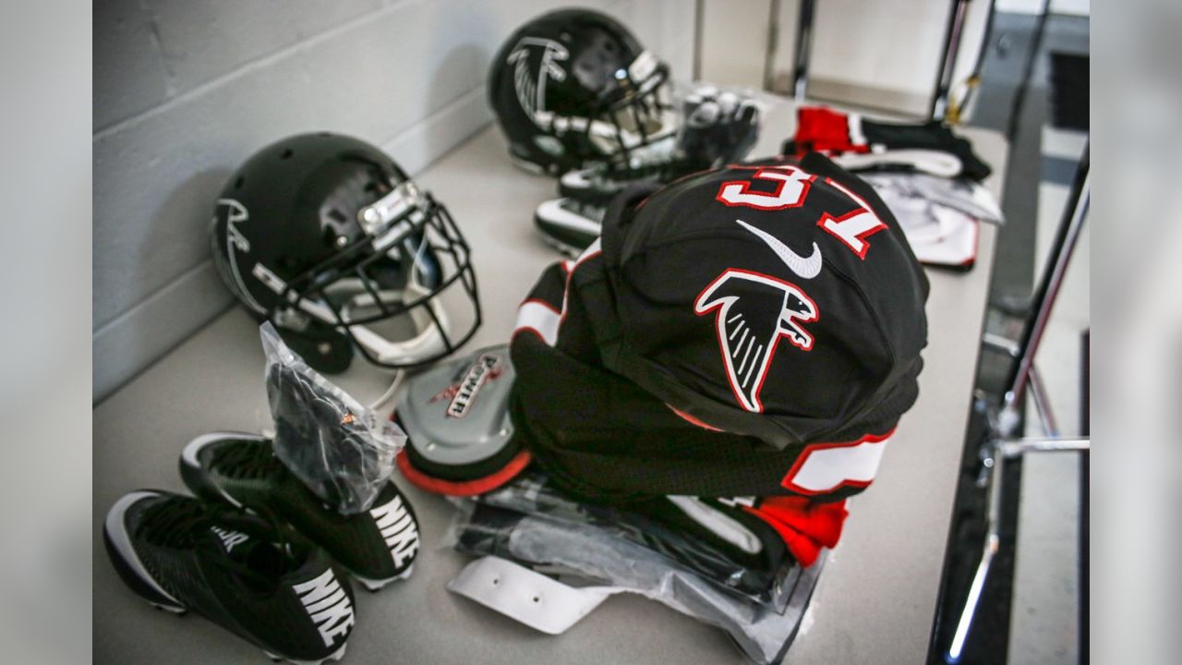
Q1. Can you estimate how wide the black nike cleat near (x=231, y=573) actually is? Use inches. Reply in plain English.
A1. About 3.6 in across.

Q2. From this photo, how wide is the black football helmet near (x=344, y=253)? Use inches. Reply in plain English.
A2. About 8.7 in.

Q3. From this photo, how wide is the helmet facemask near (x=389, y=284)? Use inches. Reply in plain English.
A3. That'd be about 7.2 in.

